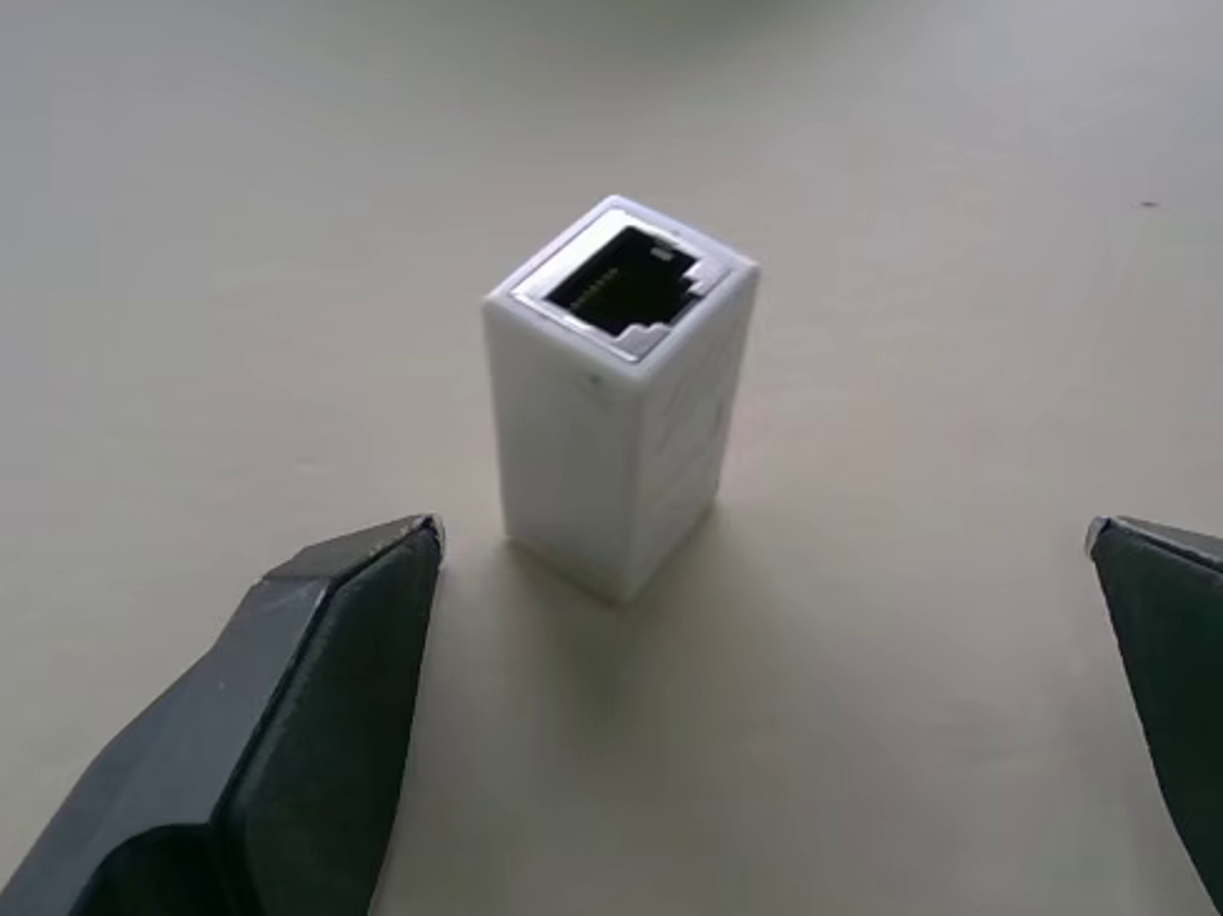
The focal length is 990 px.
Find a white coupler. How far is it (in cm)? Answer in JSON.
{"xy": [621, 391], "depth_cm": 8.8}
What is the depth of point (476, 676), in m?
0.106
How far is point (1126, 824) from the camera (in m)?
0.093
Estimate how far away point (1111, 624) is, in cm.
10.4
